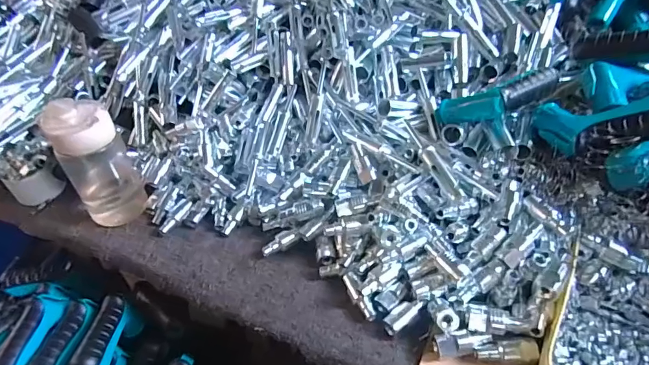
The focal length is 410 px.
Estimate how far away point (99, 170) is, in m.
0.468
